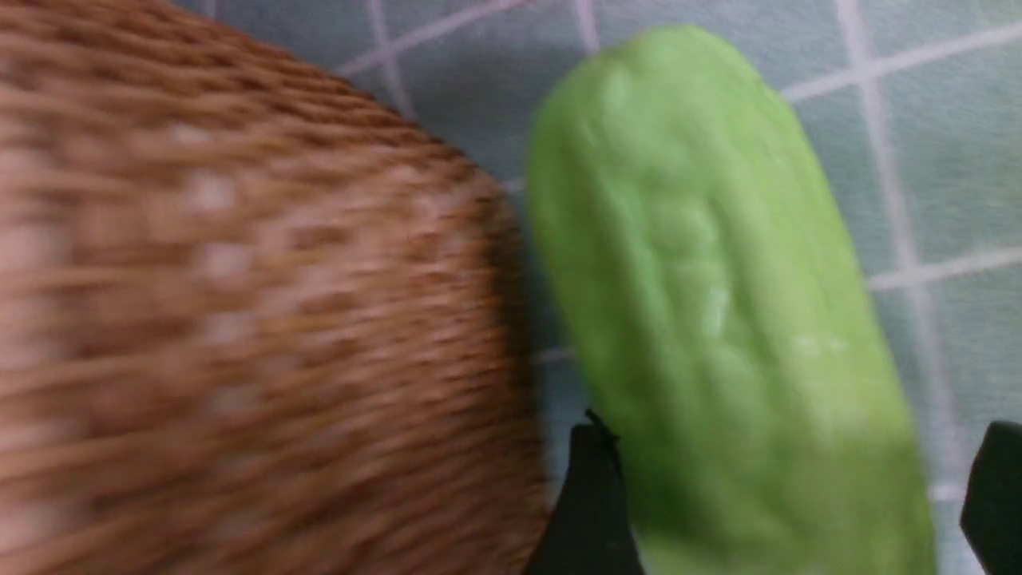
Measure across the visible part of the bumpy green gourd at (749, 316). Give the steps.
True size ≈ 4.8 cm
Endpoints: (582, 373), (863, 278)
Size in pixels = √((863 − 582)² + (373 − 278)²) = 297 px
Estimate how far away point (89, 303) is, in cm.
6.9
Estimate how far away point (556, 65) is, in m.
0.168
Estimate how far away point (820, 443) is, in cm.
10.2
